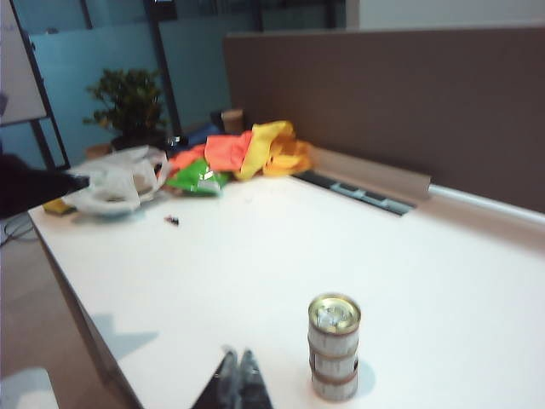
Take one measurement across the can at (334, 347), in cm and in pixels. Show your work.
True size ≈ 5.1 cm
Opposite edges: (308, 347), (358, 347)
Size in the image = 358 - 308 = 50 px
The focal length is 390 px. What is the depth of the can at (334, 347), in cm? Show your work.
Depth = focal length · true size / size in the image = 390 · 5.1 / 50 = 39.8 cm
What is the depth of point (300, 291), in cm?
59.6
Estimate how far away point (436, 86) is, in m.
0.738
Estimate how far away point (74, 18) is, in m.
2.526
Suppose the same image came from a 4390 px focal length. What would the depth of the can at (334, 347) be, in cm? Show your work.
Depth = focal length · true size / size in the image = 4390 · 5.1 / 50 = 447.8 cm
